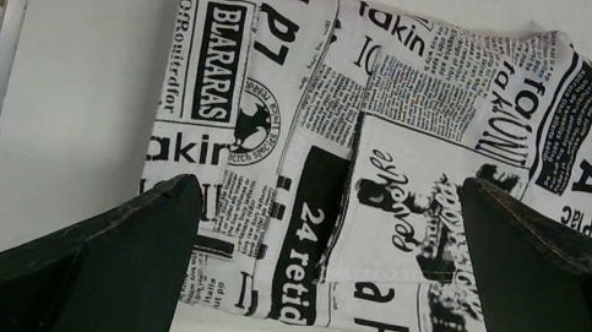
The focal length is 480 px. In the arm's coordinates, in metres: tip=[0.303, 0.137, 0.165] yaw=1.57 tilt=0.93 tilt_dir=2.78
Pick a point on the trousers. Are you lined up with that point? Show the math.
Trousers: at (368, 154)
Spot straight below the gripper: (243, 157)
Error right in the image ≈ 0.075 m
Error up in the image ≈ -0.001 m
Image right, in the arm's axes = (cos(yaw), sin(yaw)) = (cos(1.57), sin(1.57)) = (0.001, 1.000)
Image up, in the arm's axes = (-sin(yaw), cos(yaw)) = (-1.000, 0.001)
Move = error right × image right + error up × image up = 0.075 × (0.001, 1.000) + (-0.001) × (-1.000, 0.001) = (0.001, 0.075) m
New position = tip + move = (0.303, 0.137) + (0.001, 0.075) = (0.304, 0.212) m
Length of the move = √(0.001² + 0.075²) = 0.075 m
Lined up (within 0.02 m)? 0.075 ≥ 0.02, so no
